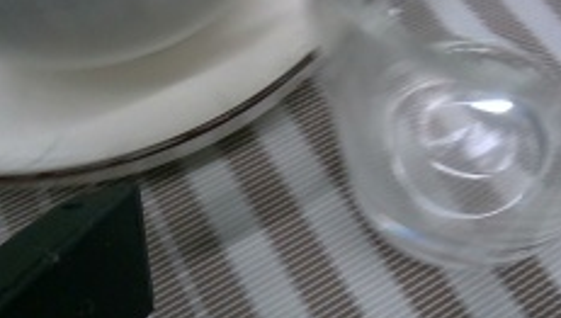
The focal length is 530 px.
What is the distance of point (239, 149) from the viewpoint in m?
0.15

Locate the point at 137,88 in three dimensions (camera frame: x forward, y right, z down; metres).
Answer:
(0.160, -0.040, -0.020)

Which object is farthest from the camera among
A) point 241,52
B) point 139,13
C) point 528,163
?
point 241,52

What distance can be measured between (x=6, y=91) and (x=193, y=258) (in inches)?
3.01

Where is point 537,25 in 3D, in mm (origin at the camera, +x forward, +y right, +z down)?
(159, 81, -43)

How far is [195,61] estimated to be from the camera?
161 millimetres

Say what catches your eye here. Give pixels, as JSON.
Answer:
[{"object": "clear glass", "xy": [499, 127]}]

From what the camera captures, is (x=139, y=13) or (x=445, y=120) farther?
(x=445, y=120)

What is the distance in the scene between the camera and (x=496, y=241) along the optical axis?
130mm

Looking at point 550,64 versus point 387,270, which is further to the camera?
point 550,64

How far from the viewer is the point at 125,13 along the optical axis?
0.12 m

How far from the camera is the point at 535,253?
4.99 inches

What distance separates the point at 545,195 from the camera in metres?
0.13

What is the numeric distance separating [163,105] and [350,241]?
0.208 ft

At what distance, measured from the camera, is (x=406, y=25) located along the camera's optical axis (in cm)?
16.7

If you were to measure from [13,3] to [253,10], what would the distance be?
76 mm

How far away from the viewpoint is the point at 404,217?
0.451 ft
